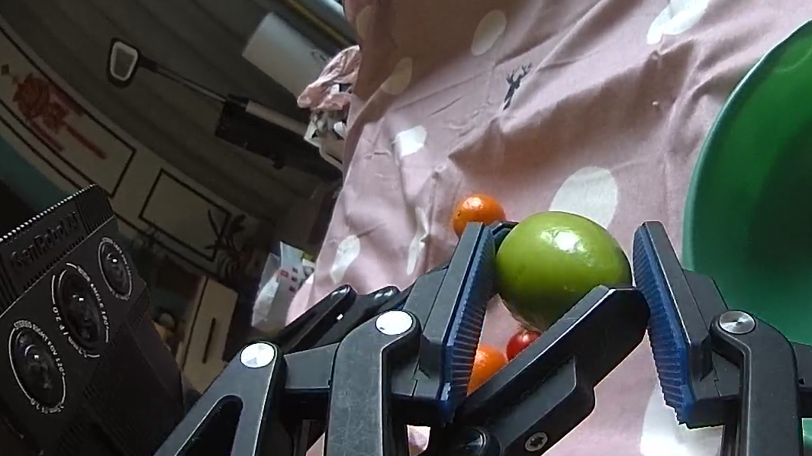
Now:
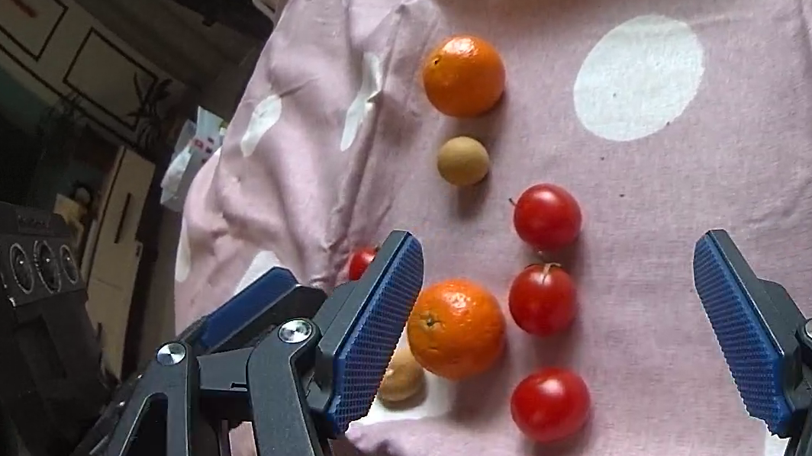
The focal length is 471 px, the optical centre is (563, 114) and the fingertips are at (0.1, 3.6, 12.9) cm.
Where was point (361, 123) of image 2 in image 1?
[418, 256]
